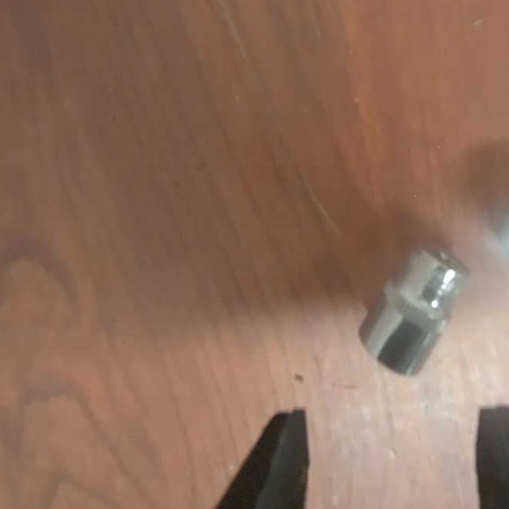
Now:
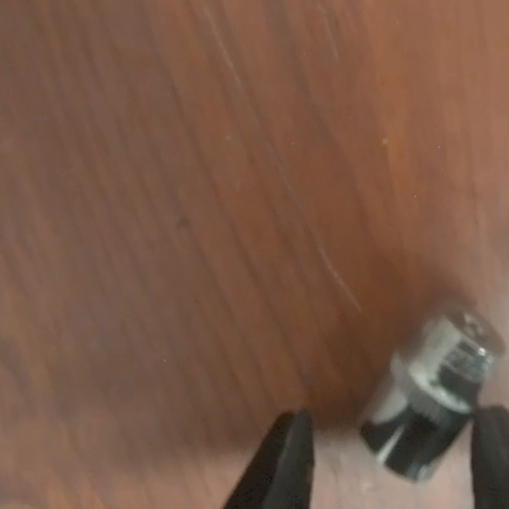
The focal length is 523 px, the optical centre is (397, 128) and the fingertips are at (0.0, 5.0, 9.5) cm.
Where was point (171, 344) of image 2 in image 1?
[190, 262]
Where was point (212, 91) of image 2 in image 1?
[225, 61]
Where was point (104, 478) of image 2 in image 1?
[134, 374]
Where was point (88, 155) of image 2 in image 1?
[129, 111]
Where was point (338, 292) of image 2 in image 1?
[321, 219]
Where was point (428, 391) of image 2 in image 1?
[415, 304]
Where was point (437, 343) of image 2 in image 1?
[421, 271]
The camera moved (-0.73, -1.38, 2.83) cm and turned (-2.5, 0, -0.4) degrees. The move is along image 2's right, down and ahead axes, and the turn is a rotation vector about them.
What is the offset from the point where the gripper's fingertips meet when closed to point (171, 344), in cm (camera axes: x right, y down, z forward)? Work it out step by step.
Match in image 1: (190, 262)
Lens distortion: small
With the camera's turn undone = (190, 262) rotated by (2.5, 0, 0.4) degrees = (191, 237)
Parallax in y = 237 - 344 = -107 px
Pixels from centre = 237 - 128 = 109 px
Depth = (focal length * move down - pixels from centre * move ahead) / parallax = (523 * (-1.38) - 109 * 2.83) / (-107) = (-721.74 - 308.47) / (-107) = -1030.21 / (-107) = 9.6 cm
Right of the camera ~ -4.2 cm
Down from the camera ~ 3.7 cm
Offset = (right, down, depth) - fingertips = (-4.2, 3.7, 9.6) - (0.0, 5.0, 9.5) = (-4.2, -1.3, 0.1) cm
If I closed now, would that point be between the fingertips? maybe
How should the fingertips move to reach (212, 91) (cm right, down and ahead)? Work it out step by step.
Match in image 1: (225, 61)
Lens distortion: small, but non-square pixels can throw off triangulation
Estimated depth ~ 9.2 cm
Right of the camera = (x - centre x) * depth / focal length = (212 - 397) * 9.2 / 523 = -3.3 cm
Down from the camera = (y - centre y) * depth / focal length = (91 - 128) * 9.2 / 523 = -0.7 cm
Offset = (right, down, depth) - fingertips = (-3.3, -0.7, 9.2) - (0.0, 5.0, 9.5) = (-3.3, -5.7, -0.3) cm
If I closed now, would that point be between the fingertips? no
